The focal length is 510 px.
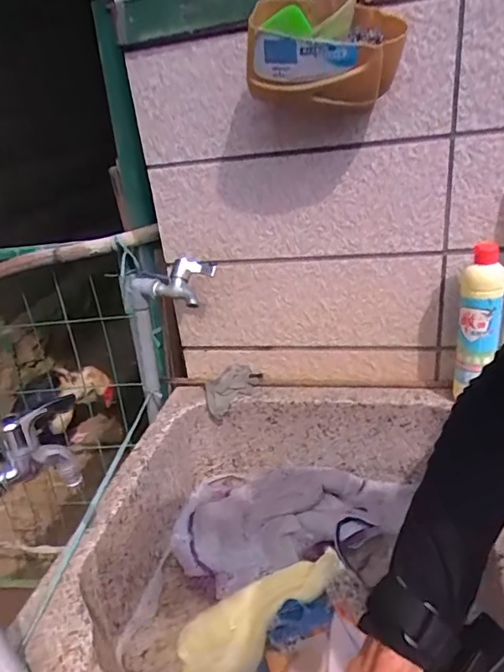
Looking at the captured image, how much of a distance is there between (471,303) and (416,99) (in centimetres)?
27.0

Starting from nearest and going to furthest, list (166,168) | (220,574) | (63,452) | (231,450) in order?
(63,452) → (220,574) → (166,168) → (231,450)

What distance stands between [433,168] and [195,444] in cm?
57.7

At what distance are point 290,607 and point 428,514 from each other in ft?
1.376

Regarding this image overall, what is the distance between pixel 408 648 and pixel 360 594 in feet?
1.319

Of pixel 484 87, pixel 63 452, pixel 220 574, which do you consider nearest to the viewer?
pixel 63 452

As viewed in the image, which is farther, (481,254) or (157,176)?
(157,176)

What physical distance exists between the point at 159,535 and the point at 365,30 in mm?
730

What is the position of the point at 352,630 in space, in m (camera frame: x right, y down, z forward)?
(0.126, 0.370, 0.613)

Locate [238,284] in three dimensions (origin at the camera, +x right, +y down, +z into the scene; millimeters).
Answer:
(-22, -83, 837)

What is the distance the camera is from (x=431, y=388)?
812 millimetres

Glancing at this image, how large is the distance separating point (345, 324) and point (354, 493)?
11.29 inches

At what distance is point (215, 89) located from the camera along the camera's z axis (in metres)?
0.736

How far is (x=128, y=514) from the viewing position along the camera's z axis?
0.680 m

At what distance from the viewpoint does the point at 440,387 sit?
0.802m

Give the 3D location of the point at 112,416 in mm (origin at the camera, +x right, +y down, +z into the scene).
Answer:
(-694, 406, 2496)

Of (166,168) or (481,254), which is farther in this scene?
(166,168)

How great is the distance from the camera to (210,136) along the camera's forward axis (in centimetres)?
75.8

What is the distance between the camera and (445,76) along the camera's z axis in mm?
637

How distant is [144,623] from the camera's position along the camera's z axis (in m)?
0.681

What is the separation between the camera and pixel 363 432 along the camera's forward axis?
2.724 ft

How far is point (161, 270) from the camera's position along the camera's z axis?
3.552 feet

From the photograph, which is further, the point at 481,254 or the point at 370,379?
the point at 370,379
